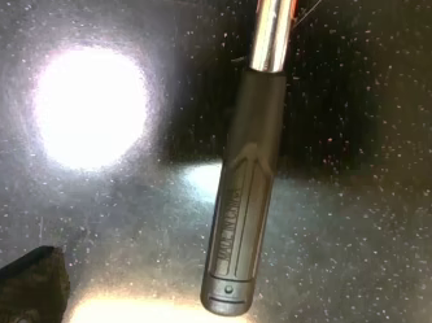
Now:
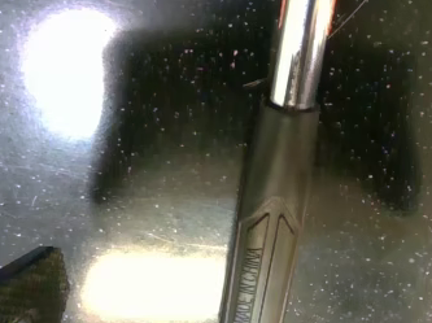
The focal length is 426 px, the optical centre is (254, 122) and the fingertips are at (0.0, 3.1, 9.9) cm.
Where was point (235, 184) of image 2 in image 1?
[221, 142]
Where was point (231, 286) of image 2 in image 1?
[216, 226]
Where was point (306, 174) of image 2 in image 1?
[277, 128]
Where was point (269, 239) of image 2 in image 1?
[247, 180]
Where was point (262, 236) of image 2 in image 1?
[241, 178]
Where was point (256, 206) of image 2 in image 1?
[237, 153]
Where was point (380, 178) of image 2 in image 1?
[338, 142]
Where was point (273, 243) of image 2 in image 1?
[250, 184]
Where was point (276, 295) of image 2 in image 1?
[252, 234]
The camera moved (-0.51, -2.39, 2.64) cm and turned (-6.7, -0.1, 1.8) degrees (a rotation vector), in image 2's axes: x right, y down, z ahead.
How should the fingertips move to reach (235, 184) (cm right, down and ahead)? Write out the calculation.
Match in image 1: (221, 142)
Lens distortion: small
Corrected for the turn = (221, 142) rotated by (6.7, 0.1, -1.8) degrees = (222, 93)
Disparity in y = 93 - 184 = -91 px
Pixels from centre = 93 - 122 = -29 px
Depth = (focal length * move down - pixels from centre * move ahead) / disparity = (426 * (-2.39) - (-29) * 2.64) / (-91) = (-1018.14 - (-76.56)) / (-91) = -941.58 / (-91) = 10.3 cm
Right of the camera = (x - centre x) * depth / focal length = (235 - 254) * 10.3 / 426 = -0.5 cm
Down from the camera = (y - centre y) * depth / focal length = (184 - 122) * 10.3 / 426 = 1.5 cm
Offset = (right, down, depth) - fingertips = (-0.5, 1.5, 10.3) - (0.0, 3.1, 9.9) = (-0.5, -1.6, 0.4) cm
Between the fingers? maybe
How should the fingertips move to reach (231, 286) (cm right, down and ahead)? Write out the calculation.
Match in image 1: (216, 226)
Lens distortion: small
Corrected for the turn = (216, 226) rotated by (6.7, 0.1, -1.8) degrees = (220, 176)
Disparity in y = 176 - 286 = -110 px
Pixels from centre = 176 - 122 = 54 px
Depth = (focal length * move down - pixels from centre * move ahead) / disparity = (426 * (-2.39) - 54 * 2.64) / (-110) = (-1018.14 - 142.56) / (-110) = -1160.7 / (-110) = 10.6 cm
Right of the camera = (x - centre x) * depth / focal length = (231 - 254) * 10.6 / 426 = -0.6 cm
Down from the camera = (y - centre y) * depth / focal length = (286 - 122) * 10.6 / 426 = 4.1 cm
Offset = (right, down, depth) - fingertips = (-0.6, 4.1, 10.6) - (0.0, 3.1, 9.9) = (-0.6, 1.0, 0.7) cm
Between the fingers? maybe
